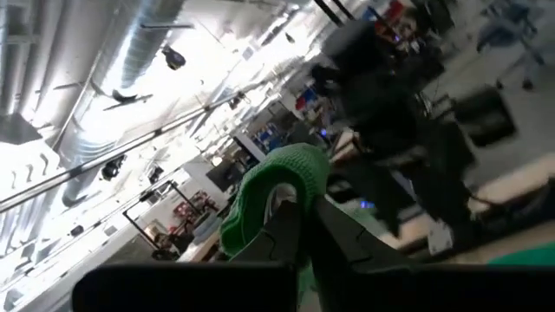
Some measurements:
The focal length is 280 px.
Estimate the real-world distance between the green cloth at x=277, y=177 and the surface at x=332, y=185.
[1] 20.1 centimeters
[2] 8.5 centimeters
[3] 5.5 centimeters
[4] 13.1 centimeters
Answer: [1] 20.1 centimeters
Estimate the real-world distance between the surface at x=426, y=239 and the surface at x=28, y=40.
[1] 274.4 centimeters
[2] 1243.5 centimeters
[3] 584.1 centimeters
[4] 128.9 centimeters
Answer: [1] 274.4 centimeters
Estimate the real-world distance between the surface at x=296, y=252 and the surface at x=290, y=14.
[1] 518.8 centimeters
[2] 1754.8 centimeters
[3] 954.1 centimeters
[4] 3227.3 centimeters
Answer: [1] 518.8 centimeters
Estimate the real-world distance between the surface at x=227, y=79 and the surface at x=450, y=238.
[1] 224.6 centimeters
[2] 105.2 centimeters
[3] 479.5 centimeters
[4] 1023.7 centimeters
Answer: [3] 479.5 centimeters
